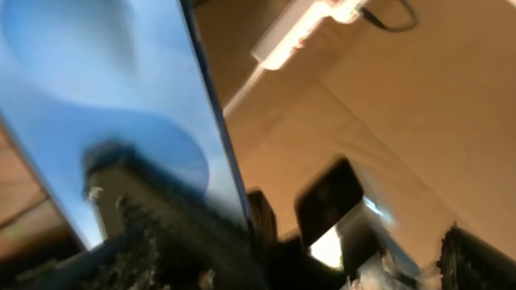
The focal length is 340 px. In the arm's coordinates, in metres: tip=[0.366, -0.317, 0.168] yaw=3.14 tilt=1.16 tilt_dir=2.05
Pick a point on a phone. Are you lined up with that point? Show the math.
Phone: at (88, 73)
Where the gripper would land if lowered straight down: (72, 21)
Gap right in the image ≈ -0.010 m (as if seen from straight overhead; perspective puts the point's pixel right of the landing spot)
Gap up in the image ≈ -0.011 m
Image right, in the arm's axes = (cos(yaw), sin(yaw)) = (cos(3.14), sin(3.14)) = (-1.000, 0.002)
Image up, in the arm's axes = (-sin(yaw), cos(yaw)) = (-0.002, -1.000)
Move = gap right × image right + gap up × image up = -0.010 × (-1.000, 0.002) + (-0.011) × (-0.002, -1.000) = (0.010, 0.011) m
Target = tip + move = (0.366, -0.317) + (0.010, 0.011) = (0.376, -0.306) m
Distance to move = √(0.010² + 0.011²) = 0.015 m
Lined up (within 0.02 m)? 0.015 < 0.02, so yes
